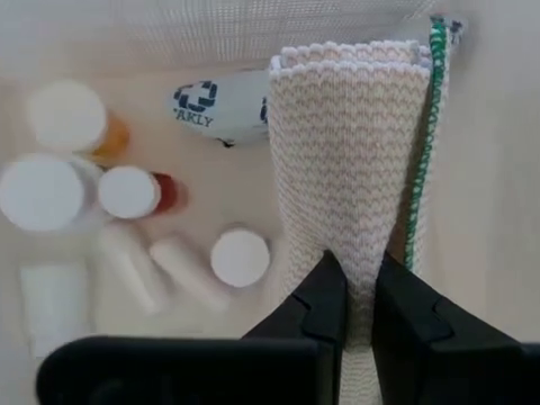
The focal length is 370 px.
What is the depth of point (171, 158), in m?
0.305
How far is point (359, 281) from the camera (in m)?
0.087
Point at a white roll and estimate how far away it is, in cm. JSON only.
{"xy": [177, 259], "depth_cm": 30.3}
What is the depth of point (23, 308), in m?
0.255
